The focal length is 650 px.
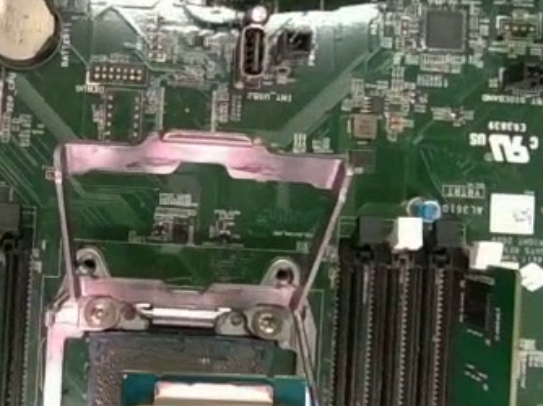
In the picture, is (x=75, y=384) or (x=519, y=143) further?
(x=519, y=143)

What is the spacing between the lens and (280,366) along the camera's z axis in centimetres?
18.4

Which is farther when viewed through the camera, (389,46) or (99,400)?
(389,46)

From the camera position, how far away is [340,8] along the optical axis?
0.191m

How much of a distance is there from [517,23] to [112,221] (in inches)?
5.21

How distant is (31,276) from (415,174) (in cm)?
11.4

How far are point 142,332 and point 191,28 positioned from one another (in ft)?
0.286

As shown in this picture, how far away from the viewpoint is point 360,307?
189mm

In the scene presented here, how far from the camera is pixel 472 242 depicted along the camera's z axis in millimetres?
198

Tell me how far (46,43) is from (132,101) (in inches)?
1.14

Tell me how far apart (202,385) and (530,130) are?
12.2cm

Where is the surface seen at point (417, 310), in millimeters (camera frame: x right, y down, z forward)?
(40, 30, 190)

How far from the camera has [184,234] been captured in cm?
18.3

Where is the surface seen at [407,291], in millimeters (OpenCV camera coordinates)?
(37, 25, 189)

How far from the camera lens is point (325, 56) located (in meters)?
0.191

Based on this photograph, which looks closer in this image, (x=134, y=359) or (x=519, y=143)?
(x=134, y=359)

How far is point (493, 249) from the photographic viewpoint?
0.580 feet

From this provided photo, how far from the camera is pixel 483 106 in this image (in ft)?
0.652

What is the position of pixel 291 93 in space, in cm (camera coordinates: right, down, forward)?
(0.5, -3.2, 18.9)

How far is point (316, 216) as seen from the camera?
0.623ft

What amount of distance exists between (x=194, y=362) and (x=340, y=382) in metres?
0.042
